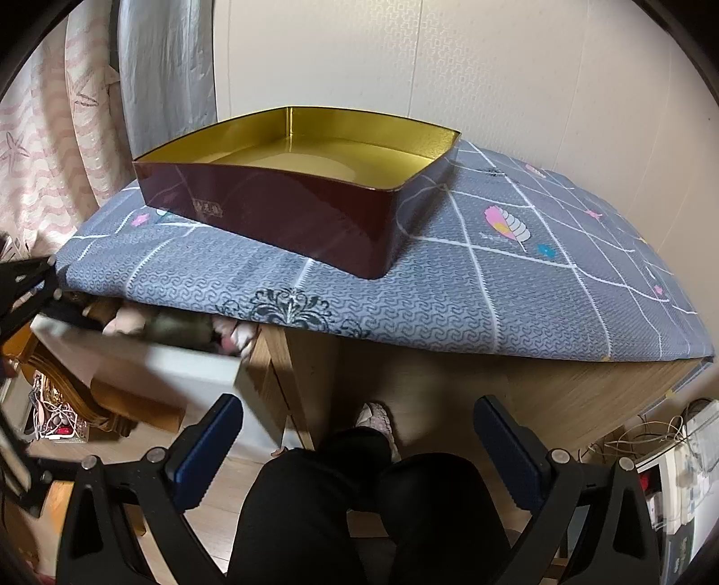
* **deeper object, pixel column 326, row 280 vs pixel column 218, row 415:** pixel column 326, row 280
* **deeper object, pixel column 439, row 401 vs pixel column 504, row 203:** pixel column 439, row 401
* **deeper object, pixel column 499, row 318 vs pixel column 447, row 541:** pixel column 447, row 541
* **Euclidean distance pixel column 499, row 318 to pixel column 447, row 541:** 282 mm
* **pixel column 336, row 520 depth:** 282 mm
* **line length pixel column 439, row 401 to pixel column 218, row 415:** 896 mm
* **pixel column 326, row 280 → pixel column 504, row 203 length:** 240 mm
